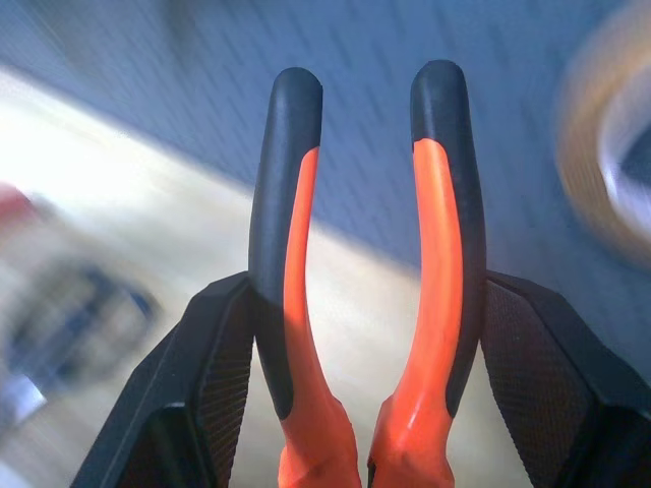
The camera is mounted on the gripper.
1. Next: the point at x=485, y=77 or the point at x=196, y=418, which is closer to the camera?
The point at x=196, y=418.
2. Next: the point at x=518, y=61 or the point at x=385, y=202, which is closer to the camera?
The point at x=518, y=61.
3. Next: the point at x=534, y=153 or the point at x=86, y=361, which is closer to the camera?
The point at x=534, y=153.
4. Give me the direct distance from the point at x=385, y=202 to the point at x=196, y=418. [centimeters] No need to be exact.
22 cm.
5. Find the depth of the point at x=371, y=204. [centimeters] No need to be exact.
27 cm.
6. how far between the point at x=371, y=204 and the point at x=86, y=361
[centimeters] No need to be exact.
21 cm.
